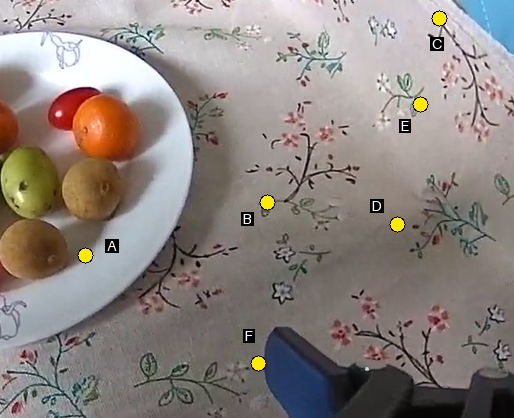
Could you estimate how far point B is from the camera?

27 centimeters

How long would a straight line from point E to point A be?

18 centimeters

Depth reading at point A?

24 centimeters

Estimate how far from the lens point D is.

27 centimeters

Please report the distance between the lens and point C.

24 centimeters

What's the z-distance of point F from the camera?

23 centimeters

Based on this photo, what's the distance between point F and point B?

8 centimeters

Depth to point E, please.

28 centimeters

